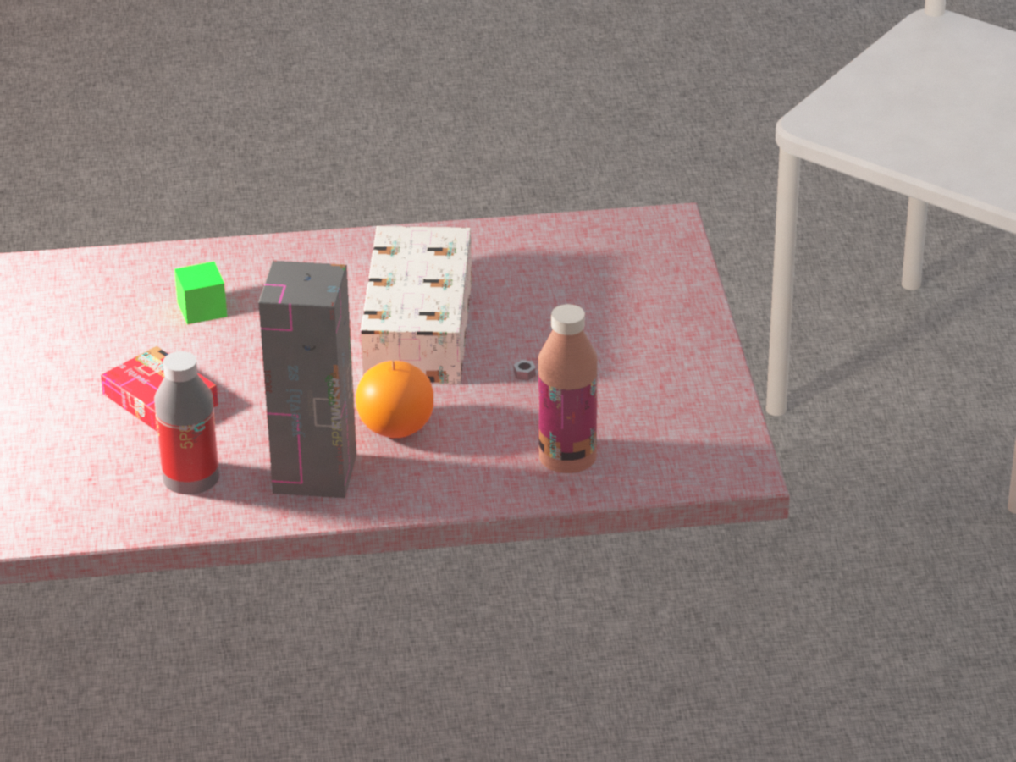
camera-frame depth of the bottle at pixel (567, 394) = 268 cm
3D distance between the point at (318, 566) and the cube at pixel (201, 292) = 96 cm
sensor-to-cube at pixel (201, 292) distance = 292 cm
